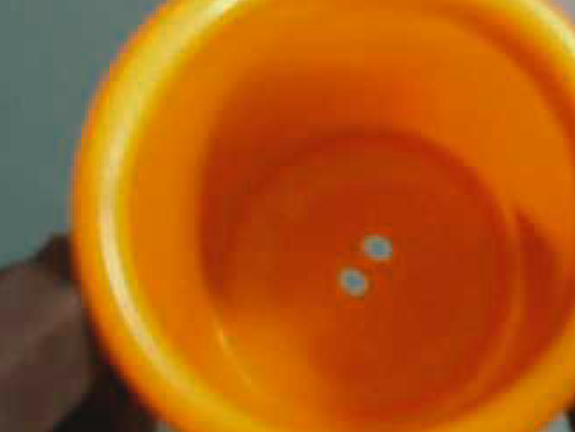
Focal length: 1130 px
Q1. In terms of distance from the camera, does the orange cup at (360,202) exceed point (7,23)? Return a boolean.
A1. false

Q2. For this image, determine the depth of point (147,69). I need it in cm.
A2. 11.2 centimetres

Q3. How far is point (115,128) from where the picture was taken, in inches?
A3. 4.3 inches

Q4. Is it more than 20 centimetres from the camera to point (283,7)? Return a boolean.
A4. false

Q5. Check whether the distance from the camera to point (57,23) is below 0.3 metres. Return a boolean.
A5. true

